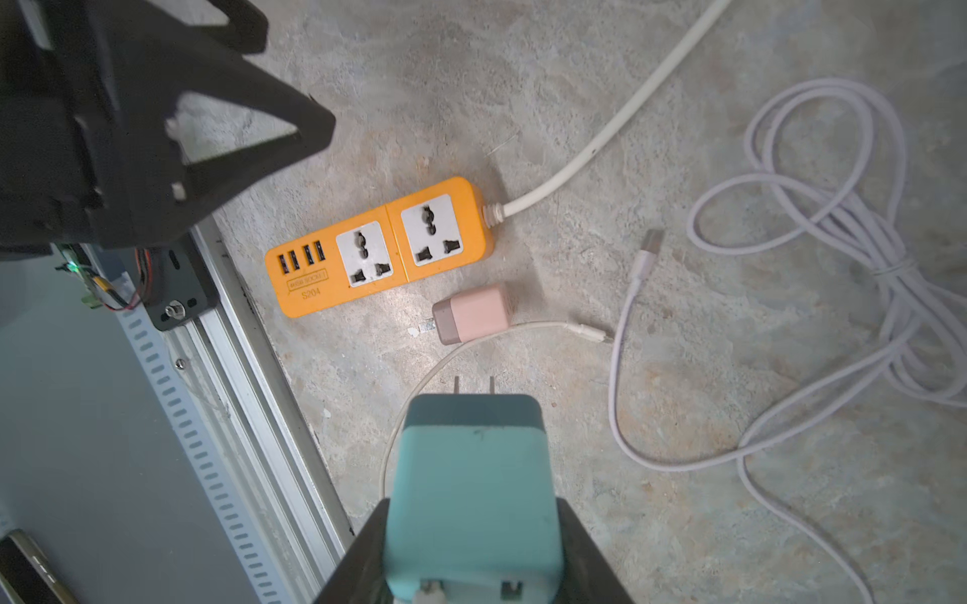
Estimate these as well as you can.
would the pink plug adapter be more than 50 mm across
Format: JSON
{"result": false}
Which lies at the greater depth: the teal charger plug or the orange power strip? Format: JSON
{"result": "orange power strip"}
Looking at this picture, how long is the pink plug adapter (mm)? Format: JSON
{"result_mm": 50}
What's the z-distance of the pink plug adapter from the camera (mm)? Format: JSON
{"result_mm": 218}
